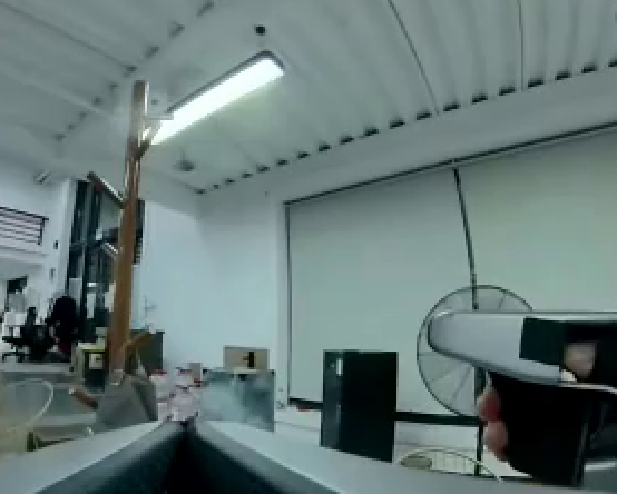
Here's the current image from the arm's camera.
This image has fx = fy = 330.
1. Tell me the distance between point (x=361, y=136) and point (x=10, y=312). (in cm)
approximately 824.3 centimeters
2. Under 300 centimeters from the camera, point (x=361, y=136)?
no
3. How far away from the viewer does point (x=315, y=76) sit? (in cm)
approximately 279.7 centimeters
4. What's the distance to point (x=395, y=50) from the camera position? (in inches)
approximately 102.0 inches
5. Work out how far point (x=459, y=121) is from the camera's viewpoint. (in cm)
approximately 348.8 centimeters
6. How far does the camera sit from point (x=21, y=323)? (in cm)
approximately 601.0 centimeters
